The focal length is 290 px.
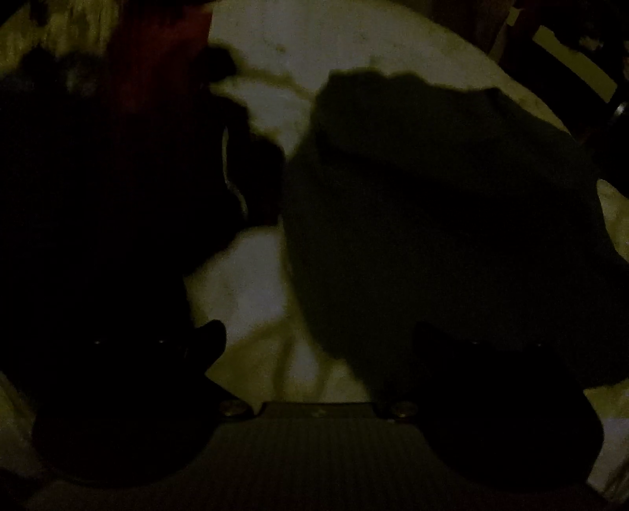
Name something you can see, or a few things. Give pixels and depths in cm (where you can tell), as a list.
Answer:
- white sheet (298,51): 49.9 cm
- dark garment (440,219)

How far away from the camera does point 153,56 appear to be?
33.2cm

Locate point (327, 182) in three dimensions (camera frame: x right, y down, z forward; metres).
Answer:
(0.008, -0.074, 0.304)

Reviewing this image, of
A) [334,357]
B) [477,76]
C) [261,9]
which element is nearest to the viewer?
[334,357]

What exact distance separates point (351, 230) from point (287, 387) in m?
0.15

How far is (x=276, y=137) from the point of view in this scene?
0.37 m

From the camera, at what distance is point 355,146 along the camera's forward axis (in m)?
0.31

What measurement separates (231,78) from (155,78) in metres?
0.18

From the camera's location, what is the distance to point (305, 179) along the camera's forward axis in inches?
12.25

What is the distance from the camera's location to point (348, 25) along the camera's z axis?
0.57 metres

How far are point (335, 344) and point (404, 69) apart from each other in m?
0.50

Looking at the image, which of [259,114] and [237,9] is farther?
[237,9]

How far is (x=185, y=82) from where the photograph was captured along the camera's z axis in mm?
395

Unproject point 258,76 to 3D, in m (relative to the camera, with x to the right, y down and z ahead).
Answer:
(-0.116, -0.334, 0.476)

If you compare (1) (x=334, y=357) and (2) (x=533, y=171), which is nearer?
(1) (x=334, y=357)

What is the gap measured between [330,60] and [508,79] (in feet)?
1.34

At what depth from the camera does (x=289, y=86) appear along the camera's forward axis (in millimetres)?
452

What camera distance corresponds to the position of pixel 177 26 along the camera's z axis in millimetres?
359
